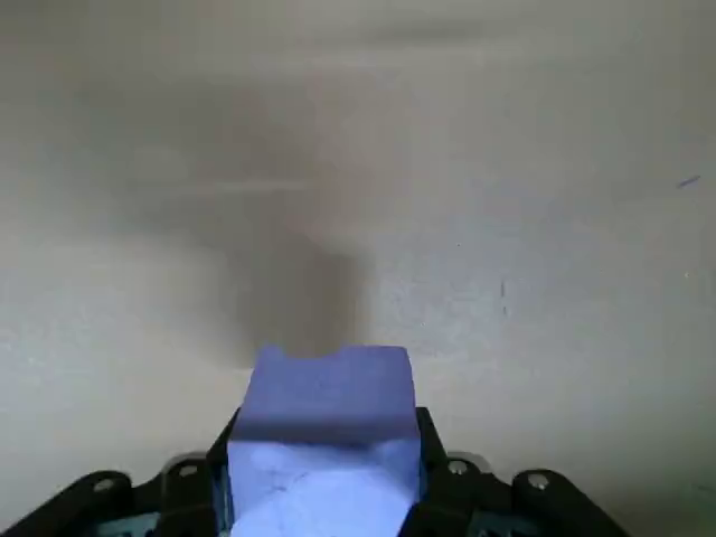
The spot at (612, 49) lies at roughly 0.192m from the camera.
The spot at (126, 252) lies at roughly 0.204m from the camera.
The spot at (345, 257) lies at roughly 0.213m from the camera.
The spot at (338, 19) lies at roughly 0.181m from the camera.
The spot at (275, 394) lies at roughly 0.142m from the camera.
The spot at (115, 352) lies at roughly 0.220m from the camera.
